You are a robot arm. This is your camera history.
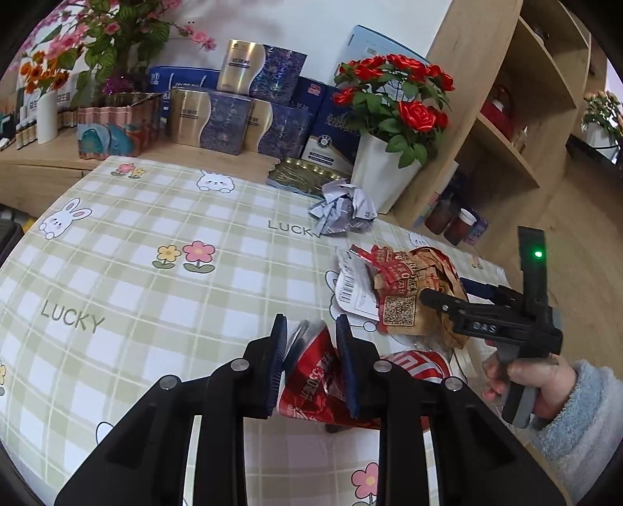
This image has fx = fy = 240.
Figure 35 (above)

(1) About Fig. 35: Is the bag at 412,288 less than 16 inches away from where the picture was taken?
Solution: Yes.
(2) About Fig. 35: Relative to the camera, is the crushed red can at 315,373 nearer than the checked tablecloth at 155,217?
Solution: Yes.
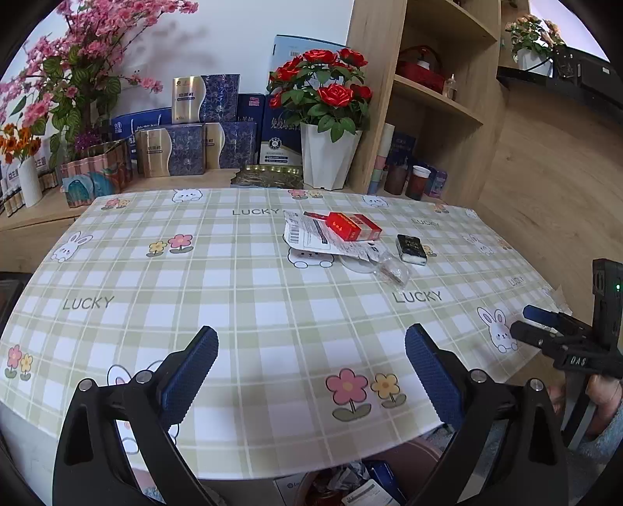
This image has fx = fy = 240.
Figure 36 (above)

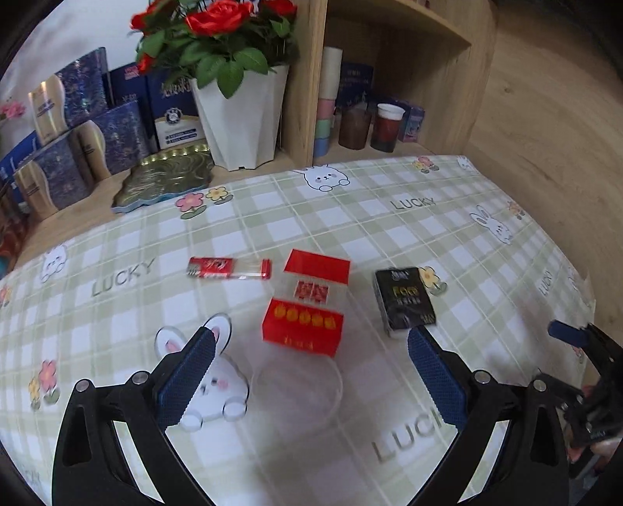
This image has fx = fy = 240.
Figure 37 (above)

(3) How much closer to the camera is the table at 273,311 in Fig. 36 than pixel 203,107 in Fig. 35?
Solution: 9.0 inches.
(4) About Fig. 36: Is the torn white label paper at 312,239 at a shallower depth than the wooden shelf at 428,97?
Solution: Yes.
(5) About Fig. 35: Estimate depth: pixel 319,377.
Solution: ~3.5 inches.
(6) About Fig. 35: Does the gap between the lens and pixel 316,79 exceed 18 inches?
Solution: Yes.
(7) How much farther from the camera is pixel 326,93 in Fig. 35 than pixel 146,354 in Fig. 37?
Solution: 16.4 inches.
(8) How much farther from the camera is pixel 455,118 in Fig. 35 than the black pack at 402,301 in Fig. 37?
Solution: 9.2 inches.
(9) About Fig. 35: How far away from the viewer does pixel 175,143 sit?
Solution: ~21.8 inches.
